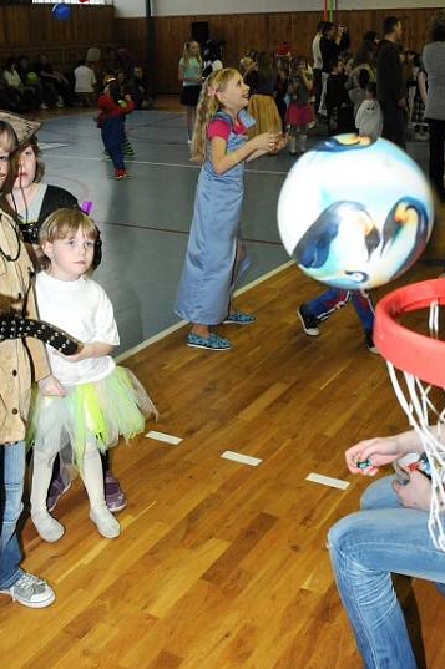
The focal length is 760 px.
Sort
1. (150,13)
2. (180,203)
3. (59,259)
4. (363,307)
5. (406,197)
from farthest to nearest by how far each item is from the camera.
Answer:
(150,13) → (180,203) → (363,307) → (59,259) → (406,197)

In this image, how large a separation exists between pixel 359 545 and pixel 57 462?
5.44 feet

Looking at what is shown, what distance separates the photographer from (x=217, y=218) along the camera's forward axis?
4.43 meters

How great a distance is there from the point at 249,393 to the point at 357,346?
3.02 ft

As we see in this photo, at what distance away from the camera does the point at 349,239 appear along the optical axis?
1.73 m

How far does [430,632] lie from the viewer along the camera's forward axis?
8.42 feet

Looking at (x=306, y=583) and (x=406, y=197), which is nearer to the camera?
(x=406, y=197)

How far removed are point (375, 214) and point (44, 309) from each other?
1480 mm

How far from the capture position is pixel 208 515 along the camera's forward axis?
10.3 feet

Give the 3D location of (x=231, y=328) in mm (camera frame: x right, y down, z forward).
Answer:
(56, -43, 4987)

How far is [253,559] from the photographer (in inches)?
113

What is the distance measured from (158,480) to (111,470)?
0.23m

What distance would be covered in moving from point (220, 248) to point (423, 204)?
2.71m

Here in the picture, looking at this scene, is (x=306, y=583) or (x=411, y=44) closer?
(x=306, y=583)

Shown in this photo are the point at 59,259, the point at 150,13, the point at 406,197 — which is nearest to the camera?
the point at 406,197

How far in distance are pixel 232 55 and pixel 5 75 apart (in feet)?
20.2

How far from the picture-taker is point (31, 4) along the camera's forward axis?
1850cm

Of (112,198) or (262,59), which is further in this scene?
(262,59)

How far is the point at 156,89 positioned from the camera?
21310 mm

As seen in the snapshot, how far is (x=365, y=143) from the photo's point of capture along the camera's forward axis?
71.5 inches

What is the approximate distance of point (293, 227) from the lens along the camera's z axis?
73.2 inches

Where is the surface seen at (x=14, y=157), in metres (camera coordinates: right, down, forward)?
(-0.75, -0.64, 2.68)

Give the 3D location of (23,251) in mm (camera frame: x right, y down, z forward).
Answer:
(-625, -261, 2350)
